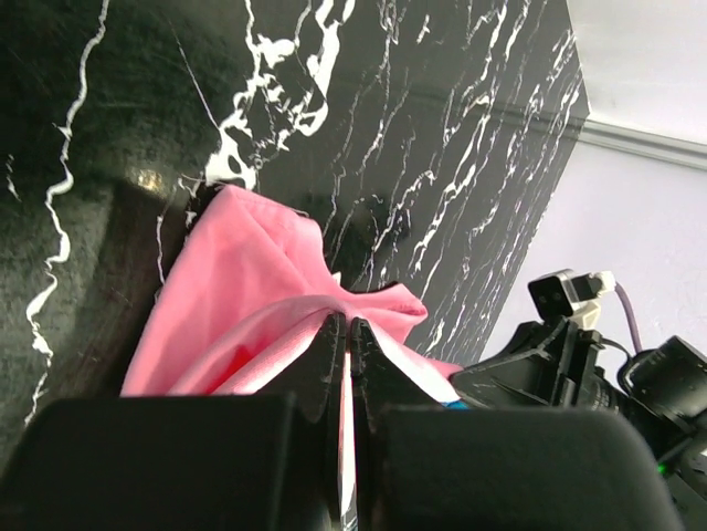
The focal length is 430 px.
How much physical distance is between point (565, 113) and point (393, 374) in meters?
0.57

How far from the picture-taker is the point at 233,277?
19.5cm

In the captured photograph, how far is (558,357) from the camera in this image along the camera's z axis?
34.9 cm

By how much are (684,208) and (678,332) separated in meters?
0.18

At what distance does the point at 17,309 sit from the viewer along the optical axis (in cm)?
14.0

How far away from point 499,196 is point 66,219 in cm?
42.4

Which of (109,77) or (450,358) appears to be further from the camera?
(450,358)

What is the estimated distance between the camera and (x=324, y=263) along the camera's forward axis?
0.804ft

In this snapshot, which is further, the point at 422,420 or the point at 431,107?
the point at 431,107

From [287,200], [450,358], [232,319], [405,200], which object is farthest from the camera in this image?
[450,358]

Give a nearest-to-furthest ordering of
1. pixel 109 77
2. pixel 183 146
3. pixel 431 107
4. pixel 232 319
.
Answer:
pixel 109 77 → pixel 183 146 → pixel 232 319 → pixel 431 107

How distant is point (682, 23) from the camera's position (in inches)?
14.49

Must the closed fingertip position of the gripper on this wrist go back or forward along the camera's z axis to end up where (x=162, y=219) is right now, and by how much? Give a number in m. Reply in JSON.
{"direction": "forward", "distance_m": 0.020}

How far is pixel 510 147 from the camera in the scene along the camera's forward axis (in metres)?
0.44

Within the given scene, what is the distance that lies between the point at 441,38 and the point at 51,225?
0.783 feet

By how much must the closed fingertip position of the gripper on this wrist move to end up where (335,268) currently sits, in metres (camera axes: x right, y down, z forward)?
(-0.011, -0.020, 0.129)

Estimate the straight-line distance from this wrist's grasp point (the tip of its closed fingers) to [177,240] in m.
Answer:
0.08

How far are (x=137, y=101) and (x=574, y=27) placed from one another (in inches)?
18.11

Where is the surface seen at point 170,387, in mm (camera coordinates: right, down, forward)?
(-81, 52, 188)

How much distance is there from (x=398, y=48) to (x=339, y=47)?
0.05 m

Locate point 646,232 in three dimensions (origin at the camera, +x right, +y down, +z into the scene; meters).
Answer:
(0.447, -0.056, 0.653)

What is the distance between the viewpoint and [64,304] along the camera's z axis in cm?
15.2

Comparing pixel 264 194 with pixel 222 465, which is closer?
pixel 222 465

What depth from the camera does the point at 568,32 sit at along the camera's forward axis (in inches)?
17.28

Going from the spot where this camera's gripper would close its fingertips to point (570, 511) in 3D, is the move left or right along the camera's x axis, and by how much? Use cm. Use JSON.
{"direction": "right", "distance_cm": 1.7}

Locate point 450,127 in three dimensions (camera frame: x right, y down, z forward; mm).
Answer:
(71, -107, 323)

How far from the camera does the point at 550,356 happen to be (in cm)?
35.1
